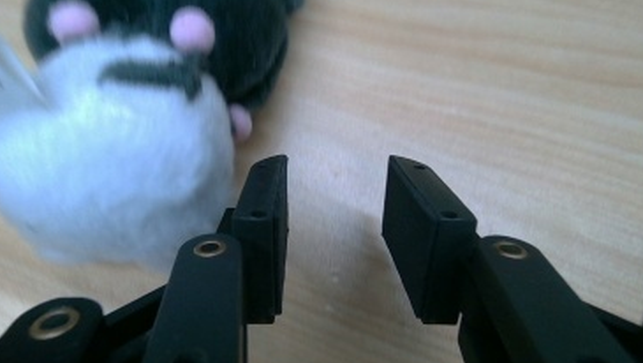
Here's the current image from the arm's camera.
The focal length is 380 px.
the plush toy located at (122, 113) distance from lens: 0.07 metres.
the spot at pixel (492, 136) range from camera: 0.13 metres.
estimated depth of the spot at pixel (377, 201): 0.12 metres.
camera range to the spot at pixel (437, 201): 0.08 metres.
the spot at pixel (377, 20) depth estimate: 0.15 metres.
